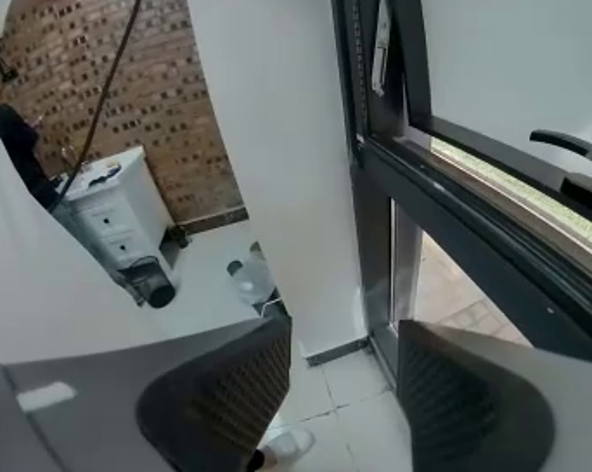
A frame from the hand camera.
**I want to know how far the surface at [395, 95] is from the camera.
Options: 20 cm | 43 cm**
43 cm

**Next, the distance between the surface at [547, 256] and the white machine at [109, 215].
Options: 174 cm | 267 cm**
174 cm

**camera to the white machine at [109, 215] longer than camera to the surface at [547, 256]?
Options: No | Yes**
Yes

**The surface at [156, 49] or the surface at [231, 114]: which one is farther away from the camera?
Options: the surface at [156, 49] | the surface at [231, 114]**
the surface at [156, 49]

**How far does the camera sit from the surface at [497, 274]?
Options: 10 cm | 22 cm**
22 cm

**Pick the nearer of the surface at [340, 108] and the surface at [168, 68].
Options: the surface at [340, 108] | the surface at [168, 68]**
the surface at [340, 108]

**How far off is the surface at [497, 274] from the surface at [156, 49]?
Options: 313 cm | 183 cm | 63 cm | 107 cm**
183 cm

